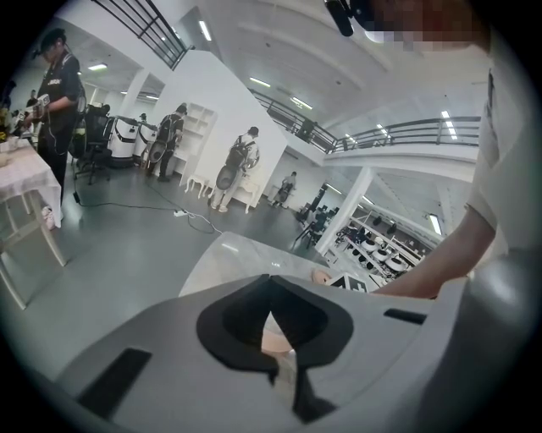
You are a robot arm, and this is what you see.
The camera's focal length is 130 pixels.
The range from the camera to pixel (198, 157) is 2.83 m.
Looking through the camera, pixel (301, 141) is about 4.27 m away.
The camera is separated from pixel (200, 107) by 2.27 m.
Pixel (204, 142) has a depth from the camera of 2.69 m.
As far as I can tell, pixel (361, 196) is 2.57 m from the camera.
Pixel (309, 179) lies at roughly 5.57 m from the camera.
Measured from the camera, pixel (296, 106) is 5.74 m away.
